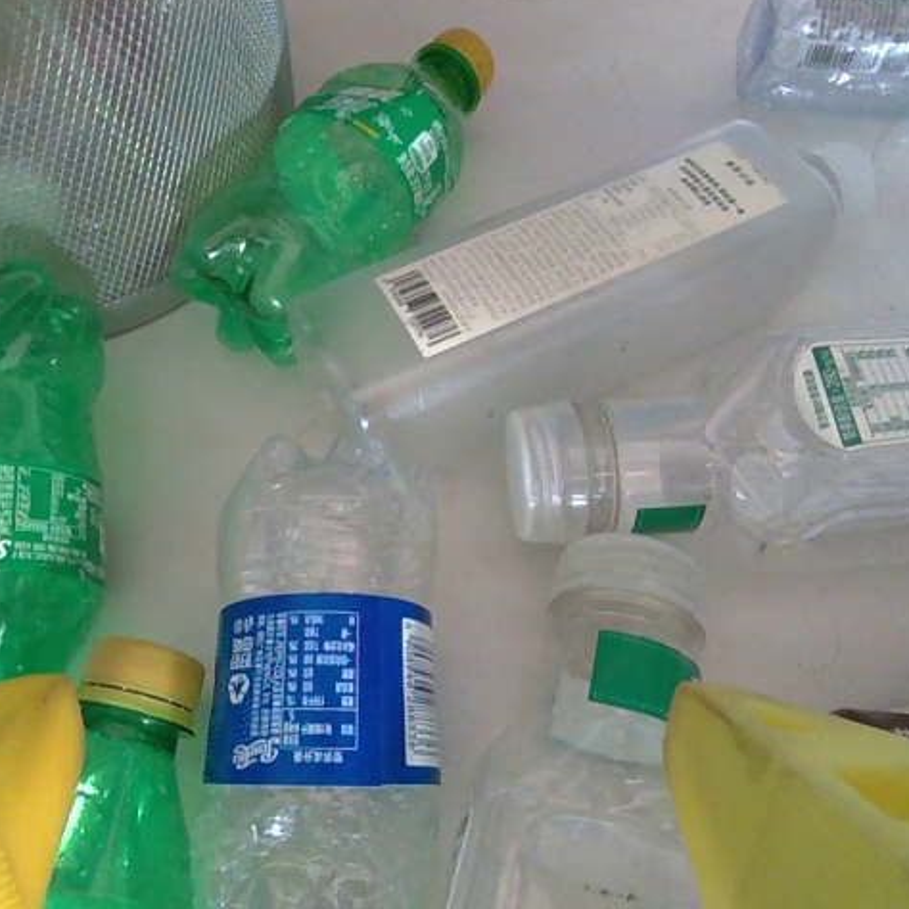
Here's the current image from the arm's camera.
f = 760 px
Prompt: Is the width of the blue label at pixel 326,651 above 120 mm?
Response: no

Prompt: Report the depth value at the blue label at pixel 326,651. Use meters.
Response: 0.169 m

